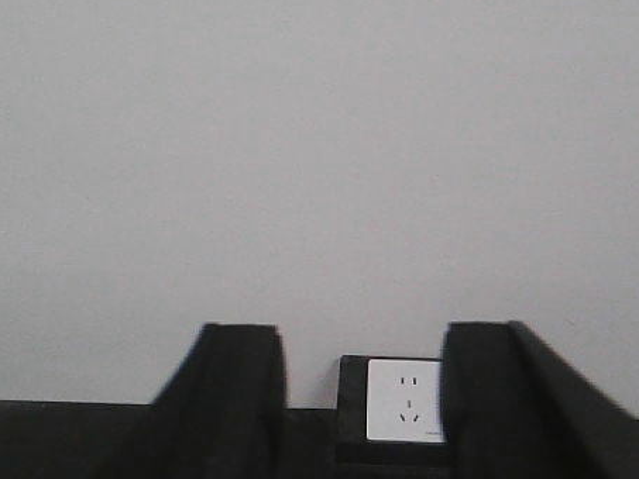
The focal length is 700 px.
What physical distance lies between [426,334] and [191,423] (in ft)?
2.236

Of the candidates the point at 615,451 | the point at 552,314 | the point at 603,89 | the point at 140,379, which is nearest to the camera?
the point at 615,451

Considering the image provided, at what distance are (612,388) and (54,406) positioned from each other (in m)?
0.620

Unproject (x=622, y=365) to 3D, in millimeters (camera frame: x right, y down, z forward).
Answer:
(328, 136, 754)

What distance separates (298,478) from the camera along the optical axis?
0.695 metres

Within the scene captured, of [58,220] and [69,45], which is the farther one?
[58,220]

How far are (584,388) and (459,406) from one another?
1.7 centimetres

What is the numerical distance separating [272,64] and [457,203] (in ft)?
0.762

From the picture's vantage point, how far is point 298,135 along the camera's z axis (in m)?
0.693

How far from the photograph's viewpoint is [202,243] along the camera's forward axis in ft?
2.428

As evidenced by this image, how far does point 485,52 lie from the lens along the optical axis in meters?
0.651

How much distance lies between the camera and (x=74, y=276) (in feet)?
2.505

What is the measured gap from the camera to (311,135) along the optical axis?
692 mm

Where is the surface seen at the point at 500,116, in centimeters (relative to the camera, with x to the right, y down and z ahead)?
(17.7, -12.1, 67.0)

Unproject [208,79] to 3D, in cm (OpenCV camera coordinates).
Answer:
(-10.9, -15.7, 68.1)

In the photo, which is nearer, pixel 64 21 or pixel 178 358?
pixel 64 21

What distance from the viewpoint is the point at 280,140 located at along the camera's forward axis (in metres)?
0.696

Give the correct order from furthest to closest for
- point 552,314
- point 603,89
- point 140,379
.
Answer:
point 140,379, point 552,314, point 603,89

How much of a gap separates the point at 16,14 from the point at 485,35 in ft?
1.472

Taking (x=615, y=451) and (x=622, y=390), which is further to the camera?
(x=622, y=390)

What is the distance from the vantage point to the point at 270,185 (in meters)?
0.712

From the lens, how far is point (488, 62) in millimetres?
654

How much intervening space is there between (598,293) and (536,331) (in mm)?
77
